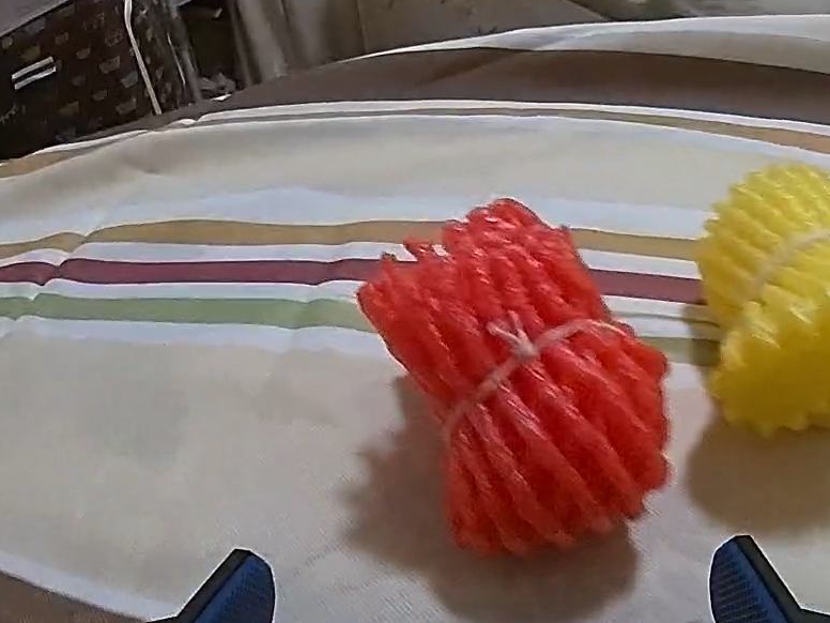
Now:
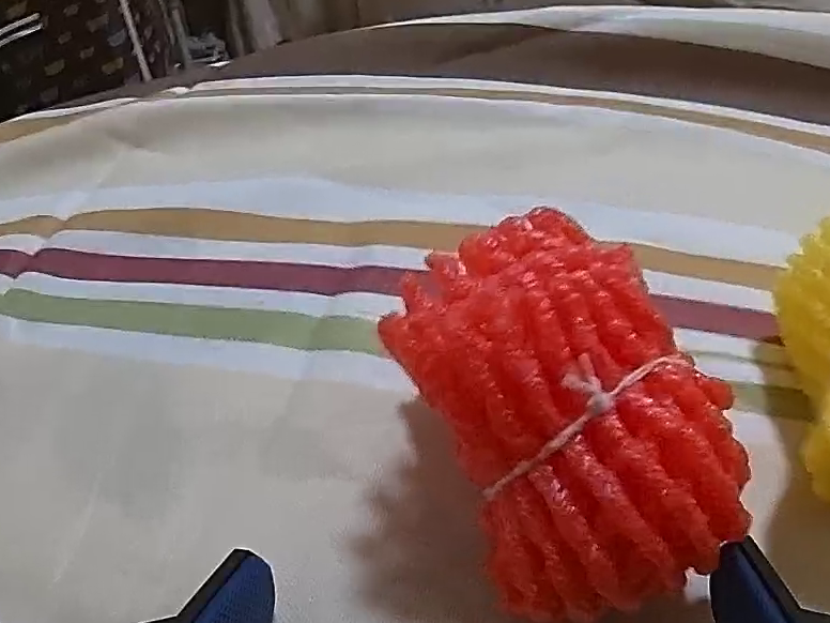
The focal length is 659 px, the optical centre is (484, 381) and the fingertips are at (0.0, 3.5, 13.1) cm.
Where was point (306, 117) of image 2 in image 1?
[297, 139]
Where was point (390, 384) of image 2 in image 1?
[364, 350]
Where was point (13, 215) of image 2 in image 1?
[39, 234]
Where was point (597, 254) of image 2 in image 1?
[534, 231]
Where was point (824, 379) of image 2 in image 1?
[730, 320]
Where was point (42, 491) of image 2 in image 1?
[67, 452]
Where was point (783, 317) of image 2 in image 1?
[704, 277]
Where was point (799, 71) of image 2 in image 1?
[747, 70]
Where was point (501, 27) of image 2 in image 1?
[471, 50]
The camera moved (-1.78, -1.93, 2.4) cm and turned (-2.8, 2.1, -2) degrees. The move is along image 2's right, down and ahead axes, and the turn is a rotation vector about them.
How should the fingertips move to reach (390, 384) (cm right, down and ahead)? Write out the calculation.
Same point in image 1: (364, 350)
Lens distortion: small
Without the rotation = (364, 350) rotated by (2.8, -2.1, 2) degrees = (340, 313)
Disparity in y = 313 − 384 = -71 px
Pixels from centre = 313 − 381 = -68 px
Depth = (focal length × move down − pixels from centre × move ahead) ÷ disparity = (659 × (-1.93) − (-68) × 2.4) ÷ (-71) = (-1271.87 − (-163.2)) ÷ (-71) = -1108.67 ÷ (-71) = 15.6 cm
Right of the camera = (x − centre x) × depth ÷ focal length = (390 − 484) × 15.6 ÷ 659 = -2.2 cm
Down from the camera = (y − centre y) × depth ÷ focal length = (384 − 381) × 15.6 ÷ 659 = 0.1 cm
Offset = (right, down, depth) − fingertips = (-2.2, 0.1, 15.6) − (0.0, 3.5, 13.1) = (-2.2, -3.4, 2.5) cm
Is that point where the fingertips would close? no
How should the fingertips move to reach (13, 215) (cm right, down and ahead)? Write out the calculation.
Same point in image 1: (39, 234)
Lens distortion: significant, but it mostly cancels in the depth
Without the rotation = (39, 234) rotated by (2.8, -2.1, 2) degrees = (3, 179)
Disparity in y = 179 − 215 = -36 px
Pixels from centre = 179 − 381 = -202 px
Depth = (focal length × move down − pixels from centre × move ahead) ÷ disparity = (659 × (-1.93) − (-202) × 2.4) ÷ (-36) = (-1271.87 − (-484.8)) ÷ (-36) = -787.07 ÷ (-36) = 21.9 cm
Right of the camera ≈ -19.9 cm
Down from the camera ≈ -7.0 cm
Offset = (right, down, depth) − fingertips = (-19.9, -7.0, 21.9) − (0.0, 3.5, 13.1) = (-19.9, -10.5, 8.8) cm
Is that point where the fingertips would close? no
